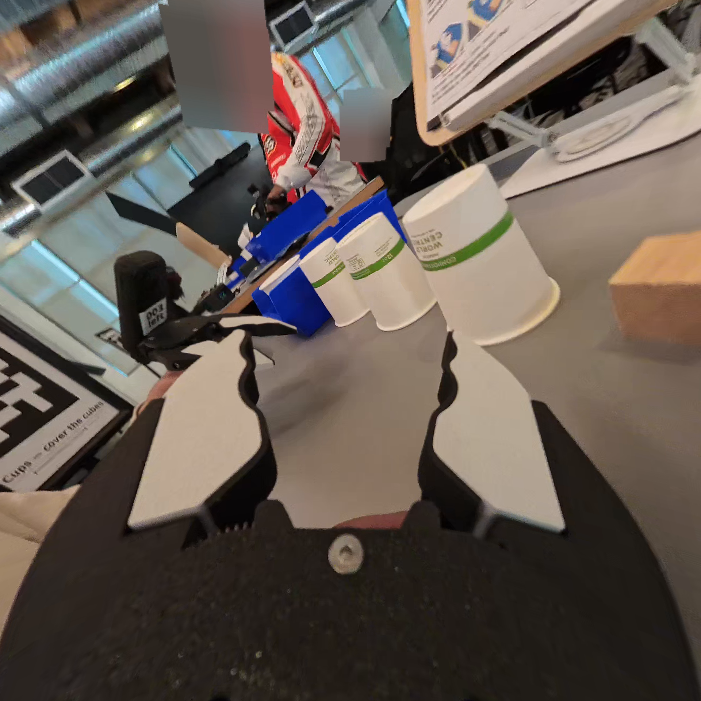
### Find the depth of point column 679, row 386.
~134 millimetres

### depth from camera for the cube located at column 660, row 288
~135 millimetres

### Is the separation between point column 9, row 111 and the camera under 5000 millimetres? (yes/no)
yes

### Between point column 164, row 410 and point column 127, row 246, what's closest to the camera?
point column 164, row 410

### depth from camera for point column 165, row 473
~66 millimetres

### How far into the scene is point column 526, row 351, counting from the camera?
~202 millimetres

